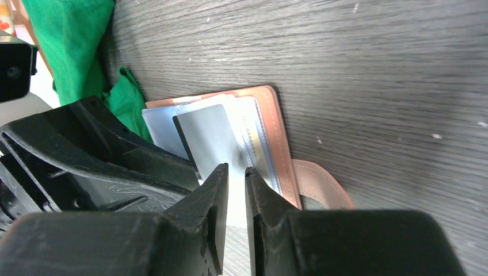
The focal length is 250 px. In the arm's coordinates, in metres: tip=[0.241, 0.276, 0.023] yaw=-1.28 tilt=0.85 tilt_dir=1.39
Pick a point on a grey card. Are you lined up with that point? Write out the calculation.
Grey card: pixel (208, 135)
Spot straight below the gripper: (252, 161)
Offset right in the picture ≈ -0.033 m
Offset up in the picture ≈ 0.010 m
Picture right, in the arm's axes = (cos(yaw), sin(yaw)) = (cos(-1.28), sin(-1.28)) = (0.287, -0.958)
Picture up, in the arm's axes = (-sin(yaw), cos(yaw)) = (0.958, 0.287)
Move = offset right × picture right + offset up × picture up = -0.033 × (0.287, -0.958) + 0.010 × (0.958, 0.287) = (0.000, 0.034) m
Goal = tip + move = (0.241, 0.276) + (0.000, 0.034) = (0.241, 0.310) m
Distance to move = √(0.000² + 0.034²) = 0.034 m
Lined up (within 0.02 m)? 0.034 ≥ 0.02, so no
